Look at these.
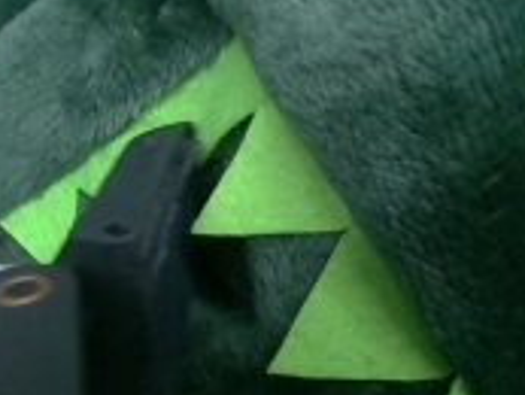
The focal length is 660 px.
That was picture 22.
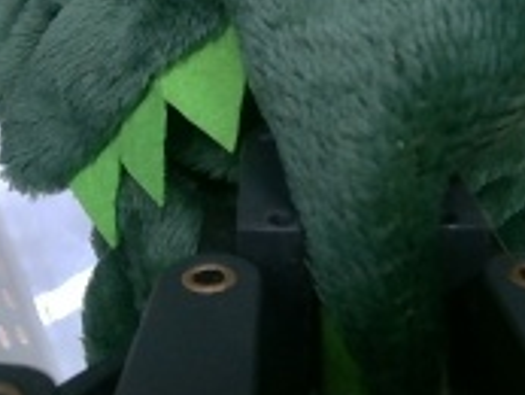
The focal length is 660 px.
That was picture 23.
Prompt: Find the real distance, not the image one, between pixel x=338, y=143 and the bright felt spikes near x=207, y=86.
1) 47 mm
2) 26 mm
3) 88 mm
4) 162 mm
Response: 2

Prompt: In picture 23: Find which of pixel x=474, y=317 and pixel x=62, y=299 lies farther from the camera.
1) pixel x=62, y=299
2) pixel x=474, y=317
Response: 1

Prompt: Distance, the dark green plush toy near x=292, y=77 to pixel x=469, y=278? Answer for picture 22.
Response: 28 mm.

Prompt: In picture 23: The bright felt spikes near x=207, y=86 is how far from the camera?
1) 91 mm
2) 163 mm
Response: 1

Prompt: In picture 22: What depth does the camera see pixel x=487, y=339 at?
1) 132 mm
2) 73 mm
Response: 2

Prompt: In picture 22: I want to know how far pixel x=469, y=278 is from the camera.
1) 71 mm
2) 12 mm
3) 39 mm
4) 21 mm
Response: 1

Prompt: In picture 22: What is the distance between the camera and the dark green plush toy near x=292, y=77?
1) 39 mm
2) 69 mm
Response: 2

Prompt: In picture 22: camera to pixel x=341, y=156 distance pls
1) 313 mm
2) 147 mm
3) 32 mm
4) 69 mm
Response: 4

